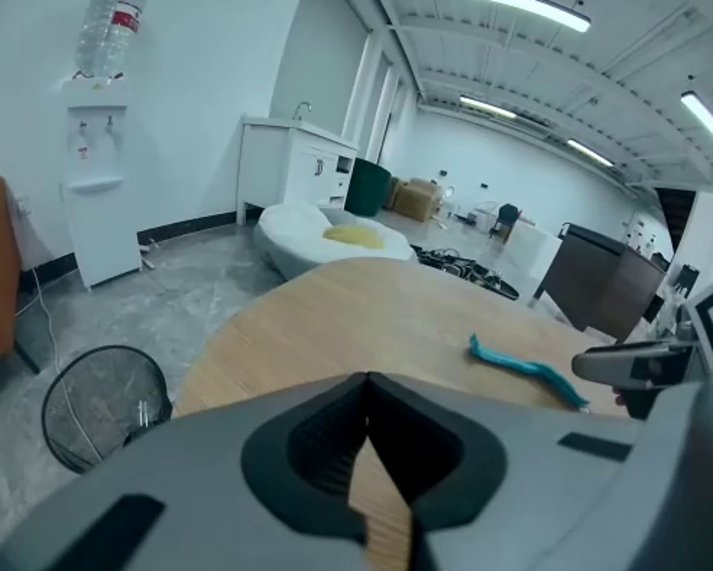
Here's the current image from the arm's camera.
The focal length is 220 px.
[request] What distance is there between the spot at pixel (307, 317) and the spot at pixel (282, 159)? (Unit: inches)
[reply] about 51.8 in
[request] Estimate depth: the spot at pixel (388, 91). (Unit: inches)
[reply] about 114.1 in
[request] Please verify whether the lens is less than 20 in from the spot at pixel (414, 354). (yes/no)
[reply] yes
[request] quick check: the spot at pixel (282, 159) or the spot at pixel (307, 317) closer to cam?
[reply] the spot at pixel (307, 317)
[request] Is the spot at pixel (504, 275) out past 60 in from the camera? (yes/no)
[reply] yes
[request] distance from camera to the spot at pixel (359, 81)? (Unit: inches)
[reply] about 84.9 in
